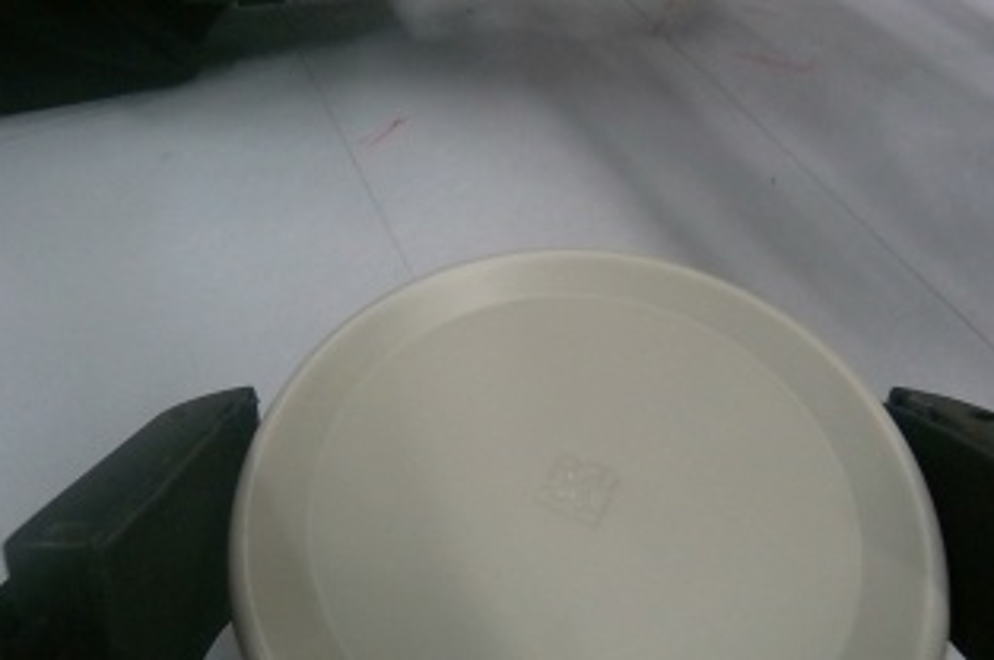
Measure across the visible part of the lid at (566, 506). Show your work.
Actual size ≈ 7.6 cm
Edges: (236, 506), (928, 506)
Apparent size = 928 − 236 = 692 px
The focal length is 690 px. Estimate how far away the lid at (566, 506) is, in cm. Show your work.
Distance = focal length × actual size / apparent size = 690 × 7.6 / 692 = 7.6 cm
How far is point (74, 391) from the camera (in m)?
0.128
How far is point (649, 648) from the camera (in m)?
0.068
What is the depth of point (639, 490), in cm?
7.7
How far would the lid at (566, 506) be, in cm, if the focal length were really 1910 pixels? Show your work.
Distance = focal length × actual size / apparent size = 1910 × 7.6 / 692 = 21.0 cm
